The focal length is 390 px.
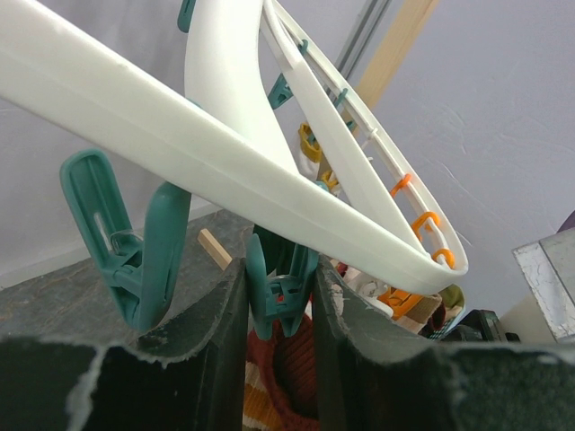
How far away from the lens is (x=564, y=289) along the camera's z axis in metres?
0.12

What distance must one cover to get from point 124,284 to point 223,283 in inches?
1.29

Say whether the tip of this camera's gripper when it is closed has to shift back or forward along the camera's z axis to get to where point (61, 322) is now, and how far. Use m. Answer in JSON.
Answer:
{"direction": "forward", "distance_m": 0.333}

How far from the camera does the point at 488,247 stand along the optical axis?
0.67m

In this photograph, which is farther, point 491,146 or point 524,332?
point 491,146

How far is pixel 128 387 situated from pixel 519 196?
0.70 meters

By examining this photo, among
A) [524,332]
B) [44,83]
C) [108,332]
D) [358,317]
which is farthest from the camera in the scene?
[108,332]

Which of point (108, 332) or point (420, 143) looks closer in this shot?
point (108, 332)

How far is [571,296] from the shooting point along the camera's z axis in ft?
0.39

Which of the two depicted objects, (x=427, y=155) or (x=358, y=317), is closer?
(x=358, y=317)

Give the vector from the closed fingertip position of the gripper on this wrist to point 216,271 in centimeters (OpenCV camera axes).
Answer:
(-11.5, 7.3, 48.5)

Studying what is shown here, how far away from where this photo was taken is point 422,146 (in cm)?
69.6

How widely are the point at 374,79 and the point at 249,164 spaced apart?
0.33m

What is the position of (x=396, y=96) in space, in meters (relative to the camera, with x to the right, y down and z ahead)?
(0.196, -0.214, 0.699)

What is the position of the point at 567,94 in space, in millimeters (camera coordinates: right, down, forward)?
(393, -170, 542)

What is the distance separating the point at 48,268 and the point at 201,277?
212 millimetres

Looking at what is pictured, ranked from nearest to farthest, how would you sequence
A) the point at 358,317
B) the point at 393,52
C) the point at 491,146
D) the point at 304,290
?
the point at 358,317, the point at 304,290, the point at 393,52, the point at 491,146

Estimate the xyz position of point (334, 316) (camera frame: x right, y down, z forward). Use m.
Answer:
(0.011, 0.023, 0.089)

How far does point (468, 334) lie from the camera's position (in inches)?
6.45

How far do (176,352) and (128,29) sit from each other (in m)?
0.43

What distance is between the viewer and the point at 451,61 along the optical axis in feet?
2.05

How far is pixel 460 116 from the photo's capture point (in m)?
0.64

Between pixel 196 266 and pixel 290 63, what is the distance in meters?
0.46

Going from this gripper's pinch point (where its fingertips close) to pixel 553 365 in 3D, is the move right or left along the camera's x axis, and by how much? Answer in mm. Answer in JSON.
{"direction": "right", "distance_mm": 25}

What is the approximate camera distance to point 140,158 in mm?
77

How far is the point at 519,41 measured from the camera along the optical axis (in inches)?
22.01

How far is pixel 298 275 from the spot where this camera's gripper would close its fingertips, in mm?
18
